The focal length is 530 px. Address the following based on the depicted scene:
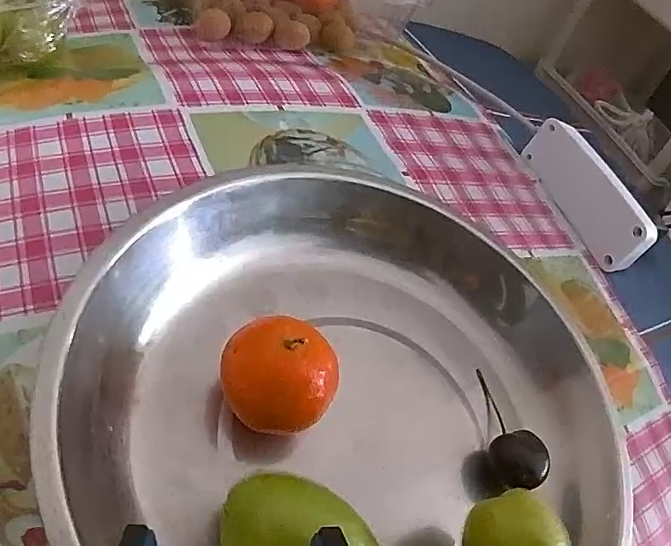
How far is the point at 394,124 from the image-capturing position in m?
0.35

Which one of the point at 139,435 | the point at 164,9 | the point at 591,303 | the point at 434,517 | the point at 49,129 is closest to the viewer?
the point at 139,435

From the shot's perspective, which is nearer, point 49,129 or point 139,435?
point 139,435

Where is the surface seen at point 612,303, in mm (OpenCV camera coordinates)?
(194, 10, 334)

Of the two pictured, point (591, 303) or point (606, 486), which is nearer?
point (606, 486)

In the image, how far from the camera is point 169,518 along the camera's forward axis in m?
0.15

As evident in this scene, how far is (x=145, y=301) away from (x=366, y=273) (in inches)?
4.17

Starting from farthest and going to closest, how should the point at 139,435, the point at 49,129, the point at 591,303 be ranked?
1. the point at 591,303
2. the point at 49,129
3. the point at 139,435

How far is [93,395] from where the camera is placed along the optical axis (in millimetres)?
152

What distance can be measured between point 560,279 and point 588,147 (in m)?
0.13

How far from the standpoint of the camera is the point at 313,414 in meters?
0.17

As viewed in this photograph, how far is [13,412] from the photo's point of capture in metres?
0.15

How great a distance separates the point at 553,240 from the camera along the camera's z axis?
34.6 centimetres

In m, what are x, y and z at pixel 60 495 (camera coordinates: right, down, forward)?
(-0.072, 0.057, 0.115)

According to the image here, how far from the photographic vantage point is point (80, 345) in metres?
0.15

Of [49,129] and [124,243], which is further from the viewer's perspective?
[49,129]

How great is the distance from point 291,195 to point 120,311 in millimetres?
93

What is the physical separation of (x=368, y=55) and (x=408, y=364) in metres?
0.30

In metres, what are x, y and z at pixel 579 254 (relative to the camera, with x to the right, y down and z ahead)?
(0.176, -0.022, 0.352)

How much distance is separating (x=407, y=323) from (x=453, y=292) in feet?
0.11

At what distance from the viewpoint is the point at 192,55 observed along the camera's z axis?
0.34 meters

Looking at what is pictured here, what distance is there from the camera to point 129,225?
0.18m

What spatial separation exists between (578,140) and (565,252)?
96mm
